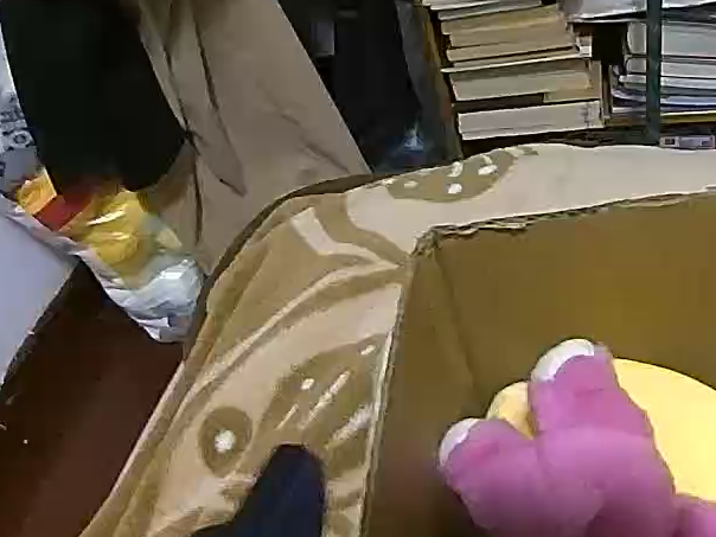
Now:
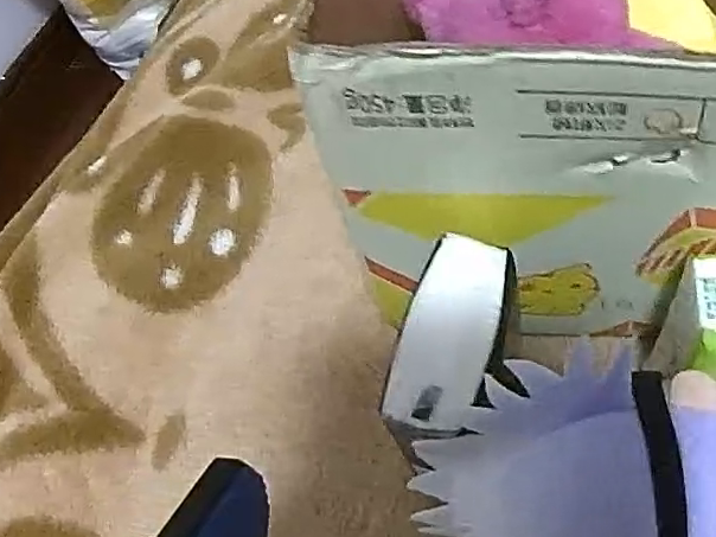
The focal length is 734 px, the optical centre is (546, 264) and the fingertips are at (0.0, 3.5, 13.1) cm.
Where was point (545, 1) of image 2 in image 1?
[592, 525]
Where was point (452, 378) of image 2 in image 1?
out of view
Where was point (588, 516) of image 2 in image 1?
out of view
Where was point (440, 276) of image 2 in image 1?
out of view
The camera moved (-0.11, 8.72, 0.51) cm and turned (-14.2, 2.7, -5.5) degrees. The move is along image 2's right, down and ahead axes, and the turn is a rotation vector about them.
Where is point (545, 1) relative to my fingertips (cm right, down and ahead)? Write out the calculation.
In image 1: (592, 525)
Lens distortion: small
Without the rotation = (592, 525) rotated by (14.2, -2.7, 5.5) degrees = (540, 334)
Disparity in y = 334 - 1 = 333 px
Pixels from centre = 334 - 264 = 70 px
Depth = (focal length · move down - pixels from centre · move ahead) / disparity = (734 · 8.72 - 70 · 0.51) / 333 = (6400.48 - 35.7) / 333 = 6364.78 / 333 = 19.1 cm
Right of the camera ≈ 0.0 cm
Down from the camera ≈ -7.2 cm
From the fingertips = (right, down, depth) - fingertips = (0.0, -7.2, 19.1) - (0.0, 3.5, 13.1) = (0.0, -10.7, 6.0) cm
If I closed now, would that point be between the fingertips? no
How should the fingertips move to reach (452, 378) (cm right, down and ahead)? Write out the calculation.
In image 1: out of view, so can't triangulate
Estimated depth ≈ 14.8 cm
Right of the camera = (x - centre x) · depth / focal length = (452 - 546) · 14.8 / 734 = -1.9 cm
Down from the camera = (y - centre y) · depth / focal length = (378 - 264) · 14.8 / 734 = 2.3 cm
From the fingertips = (right, down, depth) - fingertips = (-1.9, 2.3, 14.8) - (0.0, 3.5, 13.1) = (-1.9, -1.2, 1.7) cm
If I closed now, would that point be between the fingertips? no
